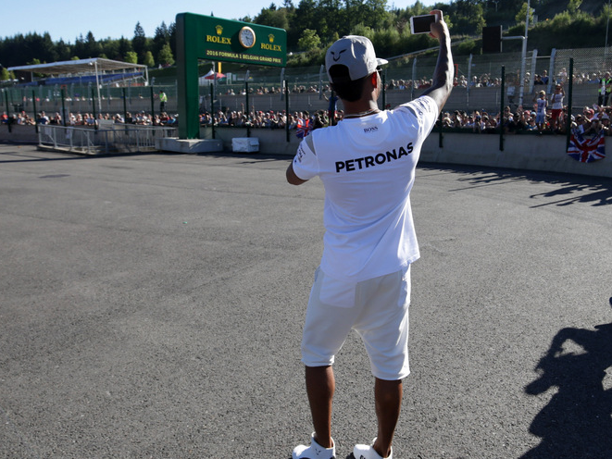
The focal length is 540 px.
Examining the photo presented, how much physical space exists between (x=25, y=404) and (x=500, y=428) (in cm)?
283

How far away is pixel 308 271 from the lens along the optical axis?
19.5 ft

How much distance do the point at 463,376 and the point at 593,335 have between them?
131cm

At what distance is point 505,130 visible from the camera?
15.5m

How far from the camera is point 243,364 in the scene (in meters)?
3.93

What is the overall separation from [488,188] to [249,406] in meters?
9.39

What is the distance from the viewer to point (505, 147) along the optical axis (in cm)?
1532

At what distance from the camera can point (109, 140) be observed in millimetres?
24192

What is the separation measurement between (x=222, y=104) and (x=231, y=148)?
23.4ft

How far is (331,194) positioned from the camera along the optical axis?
7.81 ft

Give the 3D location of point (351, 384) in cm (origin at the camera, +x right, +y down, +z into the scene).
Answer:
(31, 100, 357)

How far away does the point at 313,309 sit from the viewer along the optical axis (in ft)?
8.16

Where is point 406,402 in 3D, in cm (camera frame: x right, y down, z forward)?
(63, 105, 334)

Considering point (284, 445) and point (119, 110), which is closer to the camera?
point (284, 445)

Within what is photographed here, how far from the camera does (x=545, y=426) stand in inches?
117

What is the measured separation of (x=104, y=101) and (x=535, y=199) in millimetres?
36506

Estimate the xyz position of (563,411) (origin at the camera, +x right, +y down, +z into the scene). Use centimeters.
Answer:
(153, 107, 311)

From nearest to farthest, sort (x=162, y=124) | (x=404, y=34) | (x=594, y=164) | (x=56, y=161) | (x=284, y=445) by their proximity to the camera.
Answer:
1. (x=284, y=445)
2. (x=594, y=164)
3. (x=56, y=161)
4. (x=162, y=124)
5. (x=404, y=34)

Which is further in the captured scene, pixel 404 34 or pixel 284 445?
pixel 404 34

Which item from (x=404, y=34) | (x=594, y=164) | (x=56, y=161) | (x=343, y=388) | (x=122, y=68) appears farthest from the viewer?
(x=404, y=34)

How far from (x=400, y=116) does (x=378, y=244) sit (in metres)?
0.59

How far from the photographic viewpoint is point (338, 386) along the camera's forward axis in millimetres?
3582

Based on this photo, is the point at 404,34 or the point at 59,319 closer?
the point at 59,319
